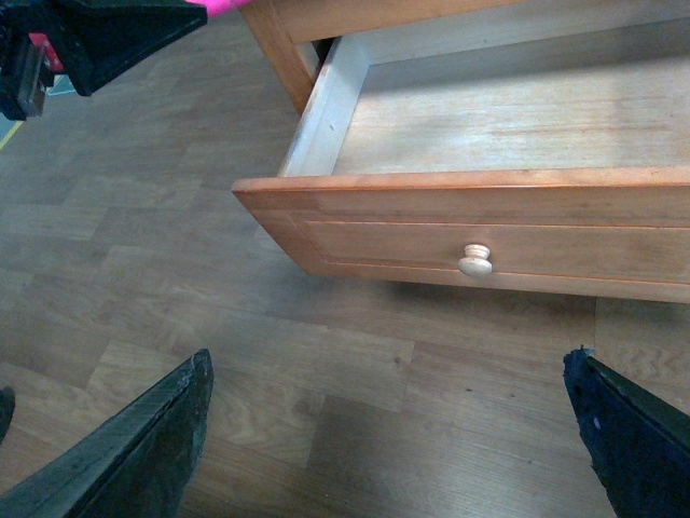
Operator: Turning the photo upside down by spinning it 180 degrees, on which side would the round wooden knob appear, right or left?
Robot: left
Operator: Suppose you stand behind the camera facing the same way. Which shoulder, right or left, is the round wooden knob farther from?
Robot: left
